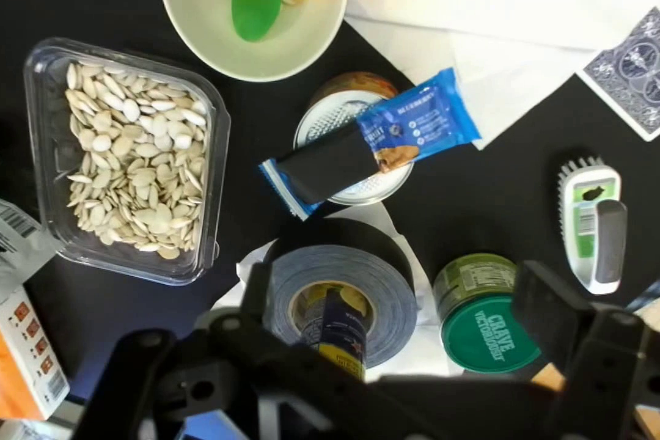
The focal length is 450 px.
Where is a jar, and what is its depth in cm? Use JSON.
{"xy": [473, 278], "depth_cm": 38.3}
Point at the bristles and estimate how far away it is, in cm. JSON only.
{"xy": [563, 195], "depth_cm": 35.1}
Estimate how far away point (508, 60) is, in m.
0.325
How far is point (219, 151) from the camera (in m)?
0.319
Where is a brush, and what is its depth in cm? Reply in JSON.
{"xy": [585, 229], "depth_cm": 35.4}
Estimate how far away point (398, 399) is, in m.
0.084
